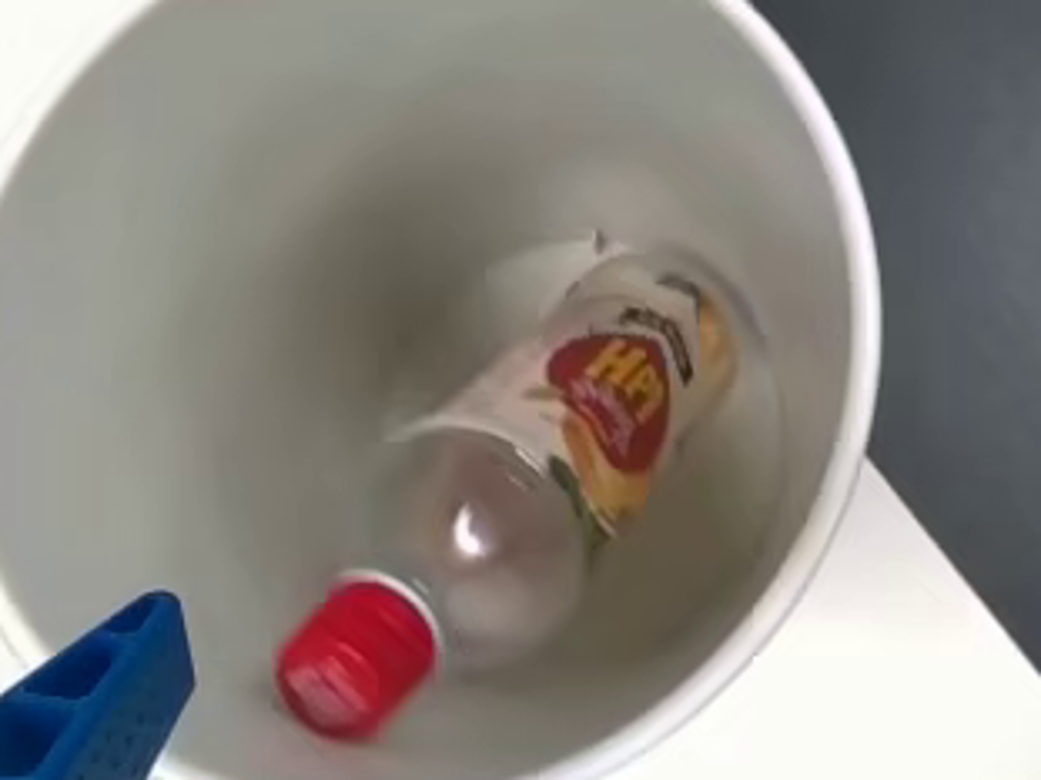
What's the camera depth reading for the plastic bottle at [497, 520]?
319 millimeters.
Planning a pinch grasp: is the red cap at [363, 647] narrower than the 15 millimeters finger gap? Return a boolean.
False
